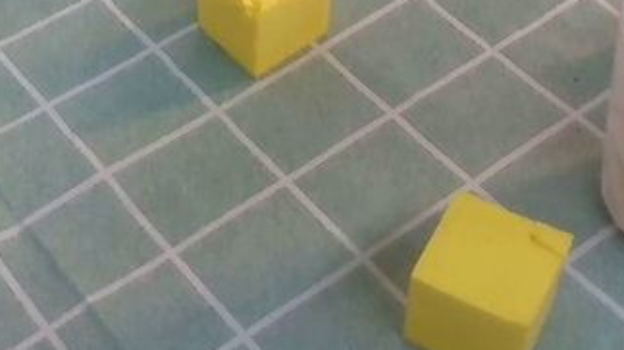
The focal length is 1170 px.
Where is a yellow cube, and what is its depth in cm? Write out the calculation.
Position in the image: (484, 283)
Edge pixels: (420, 259), (546, 313)
Apparent span = sqrt((546 - 420)**2 + (313 - 259)**2) = 137 px
Physical span ~ 3.7 cm
Depth = focal length * physical span / apparent span = 1170 * 3.7 / 137 = 31.6 cm
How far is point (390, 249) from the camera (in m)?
0.380
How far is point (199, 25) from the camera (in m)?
0.451
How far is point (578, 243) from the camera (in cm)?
37.7
